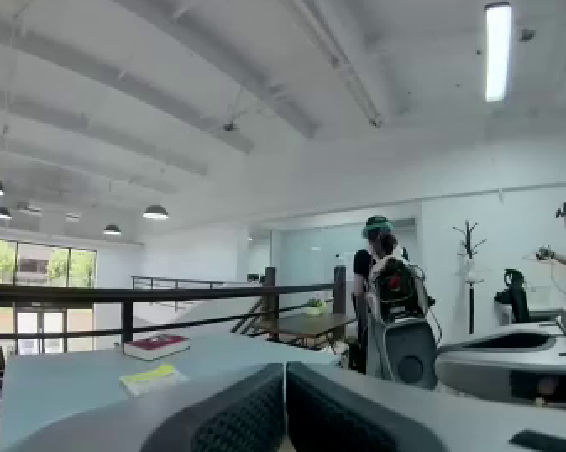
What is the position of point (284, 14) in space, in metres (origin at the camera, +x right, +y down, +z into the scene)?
(0.011, -2.234, 2.257)

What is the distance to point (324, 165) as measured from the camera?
4445 mm

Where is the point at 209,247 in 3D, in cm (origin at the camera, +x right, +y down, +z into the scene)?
(-176.5, 50.9, 587.6)

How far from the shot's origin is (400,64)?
8.836 feet

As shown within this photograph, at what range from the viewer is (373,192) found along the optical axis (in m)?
3.845

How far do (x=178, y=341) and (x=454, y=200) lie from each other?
359.6cm

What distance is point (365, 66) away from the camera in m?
2.693

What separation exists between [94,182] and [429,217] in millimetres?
7157

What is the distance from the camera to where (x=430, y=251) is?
3.162m

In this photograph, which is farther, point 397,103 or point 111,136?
point 111,136

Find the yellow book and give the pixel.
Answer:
(153, 375)

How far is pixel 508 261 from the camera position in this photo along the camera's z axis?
249.8cm

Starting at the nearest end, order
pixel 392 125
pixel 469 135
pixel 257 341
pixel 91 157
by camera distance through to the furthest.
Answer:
pixel 257 341 < pixel 469 135 < pixel 392 125 < pixel 91 157

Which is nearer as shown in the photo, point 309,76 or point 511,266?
point 511,266

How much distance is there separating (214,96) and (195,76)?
19.88 inches

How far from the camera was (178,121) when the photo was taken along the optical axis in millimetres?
4213

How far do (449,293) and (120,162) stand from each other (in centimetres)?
659.5

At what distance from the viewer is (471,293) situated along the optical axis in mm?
2570
